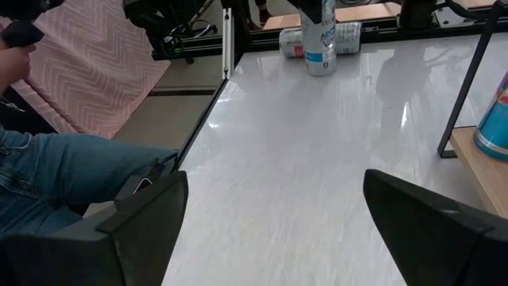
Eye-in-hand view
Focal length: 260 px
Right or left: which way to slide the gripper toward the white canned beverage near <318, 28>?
right
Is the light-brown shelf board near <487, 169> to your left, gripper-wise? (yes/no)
no
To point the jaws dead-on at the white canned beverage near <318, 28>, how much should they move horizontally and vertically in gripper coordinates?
right 100 millimetres, up 83 millimetres
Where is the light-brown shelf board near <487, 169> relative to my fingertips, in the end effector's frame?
right 218 millimetres, down 55 millimetres, forward 128 millimetres
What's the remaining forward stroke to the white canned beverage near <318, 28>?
373 millimetres
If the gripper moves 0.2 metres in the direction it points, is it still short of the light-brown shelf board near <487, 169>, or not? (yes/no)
no
